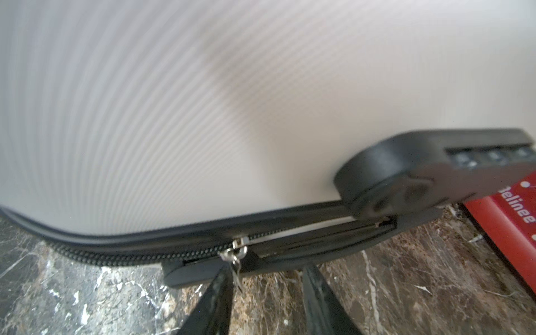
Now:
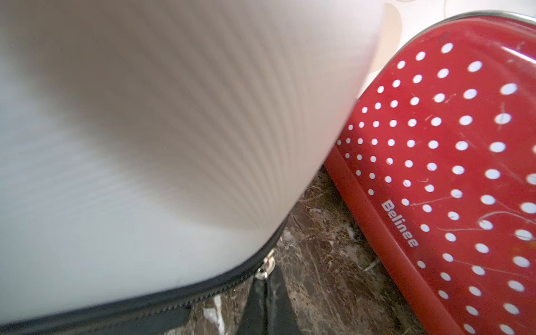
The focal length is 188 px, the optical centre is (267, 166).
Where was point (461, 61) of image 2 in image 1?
out of view
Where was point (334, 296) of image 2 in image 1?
[445, 255]
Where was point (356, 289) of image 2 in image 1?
[463, 253]
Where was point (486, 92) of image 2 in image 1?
out of view
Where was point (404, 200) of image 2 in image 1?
[523, 182]
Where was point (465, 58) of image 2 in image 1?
out of view
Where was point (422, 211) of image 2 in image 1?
out of view
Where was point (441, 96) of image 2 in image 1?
out of view
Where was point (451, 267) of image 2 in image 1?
out of view
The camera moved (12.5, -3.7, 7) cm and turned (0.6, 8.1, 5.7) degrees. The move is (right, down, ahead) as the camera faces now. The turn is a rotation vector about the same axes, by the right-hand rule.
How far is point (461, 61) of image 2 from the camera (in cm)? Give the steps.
Match in image 1: out of view, so can't triangulate
Depth by eye ≈ 13.5 cm
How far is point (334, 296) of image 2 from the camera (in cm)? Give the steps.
Match in image 1: (445, 255)
Lens distortion: small, but non-square pixels can throw off triangulation
Depth by eye ≈ 18.4 cm
